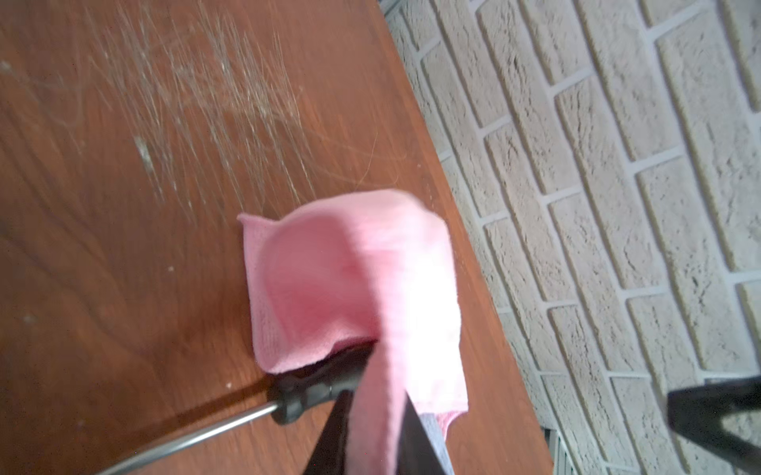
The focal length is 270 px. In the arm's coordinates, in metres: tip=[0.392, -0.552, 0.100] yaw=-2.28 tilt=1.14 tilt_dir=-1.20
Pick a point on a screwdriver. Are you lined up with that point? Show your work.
Screwdriver: at (288, 394)
Going straight down, the gripper lands at: (286, 387)
Offset right in the image ≈ 0.001 m
Offset up in the image ≈ -0.002 m
Image right, in the arm's axes = (cos(yaw), sin(yaw)) = (cos(-2.28), sin(-2.28)) = (-0.651, -0.759)
Image up, in the arm's axes = (-sin(yaw), cos(yaw)) = (0.759, -0.651)
Move = offset right × image right + offset up × image up = 0.001 × (-0.651, -0.759) + (-0.002) × (0.759, -0.651) = (-0.002, 0.001) m
Target = tip + move = (0.392, -0.552) + (-0.002, 0.001) = (0.390, -0.551) m
Distance to move = √((-0.002)² + 0.001²) = 0.002 m
Lined up (within 0.02 m)? 0.002 < 0.02, so yes
